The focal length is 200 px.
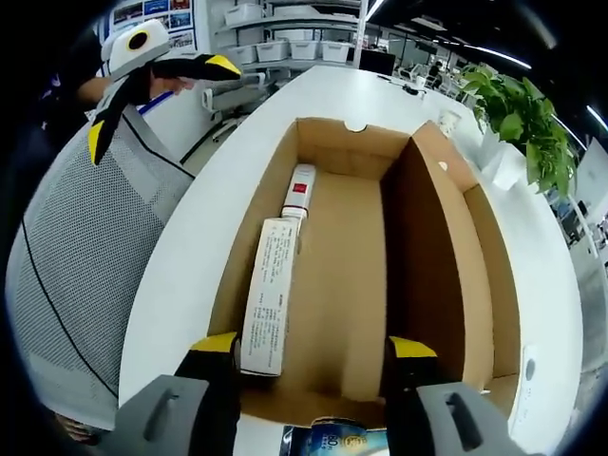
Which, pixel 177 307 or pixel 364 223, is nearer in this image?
pixel 177 307

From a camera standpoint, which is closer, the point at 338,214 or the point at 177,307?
the point at 177,307

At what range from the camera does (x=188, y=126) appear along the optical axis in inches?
53.57

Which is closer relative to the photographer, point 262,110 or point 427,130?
point 427,130

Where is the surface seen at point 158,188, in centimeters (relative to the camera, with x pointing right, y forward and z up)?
(-23.2, 22.4, 8.4)

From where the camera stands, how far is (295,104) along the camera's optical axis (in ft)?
1.484

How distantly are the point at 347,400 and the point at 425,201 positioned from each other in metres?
0.202

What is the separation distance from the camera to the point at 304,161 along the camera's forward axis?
0.268 meters

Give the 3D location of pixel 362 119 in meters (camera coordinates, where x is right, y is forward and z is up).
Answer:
(0.120, 0.415, 0.310)

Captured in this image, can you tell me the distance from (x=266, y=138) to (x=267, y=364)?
37.2 centimetres

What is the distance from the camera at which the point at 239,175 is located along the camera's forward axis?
0.924 ft

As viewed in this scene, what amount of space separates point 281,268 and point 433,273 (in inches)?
4.79

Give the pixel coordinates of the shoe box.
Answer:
[380, 266]

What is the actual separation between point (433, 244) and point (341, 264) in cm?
9.7

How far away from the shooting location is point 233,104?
131.7 centimetres

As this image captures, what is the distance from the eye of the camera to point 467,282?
11.2 cm

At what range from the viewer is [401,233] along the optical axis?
8.46 inches

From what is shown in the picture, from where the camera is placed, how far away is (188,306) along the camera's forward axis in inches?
6.98
